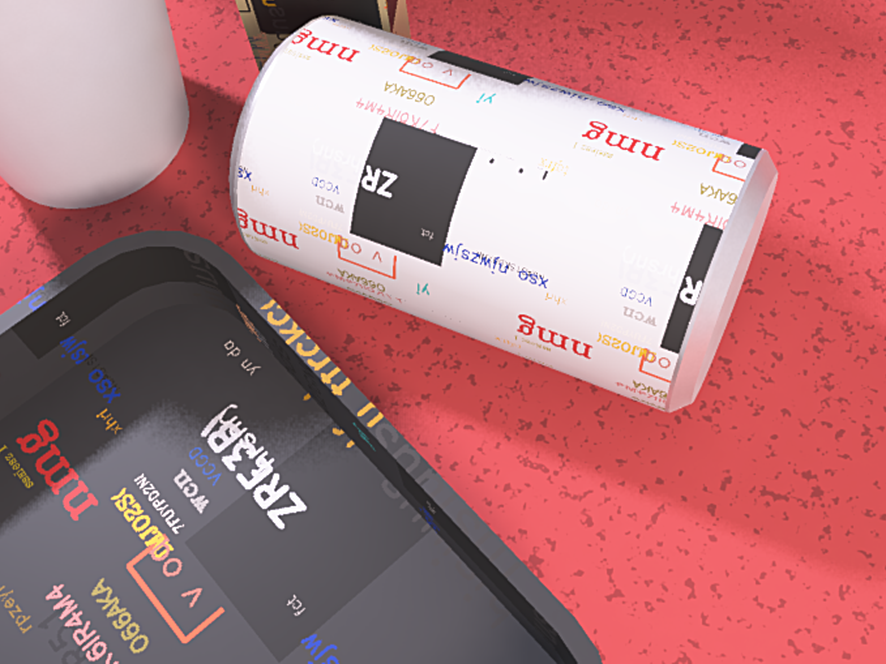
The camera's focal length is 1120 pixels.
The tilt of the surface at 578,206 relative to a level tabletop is 21°.
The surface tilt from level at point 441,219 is 45°.
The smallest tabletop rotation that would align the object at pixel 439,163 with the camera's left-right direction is 26°.
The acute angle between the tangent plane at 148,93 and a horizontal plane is 83°.
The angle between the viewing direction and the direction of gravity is 29°.
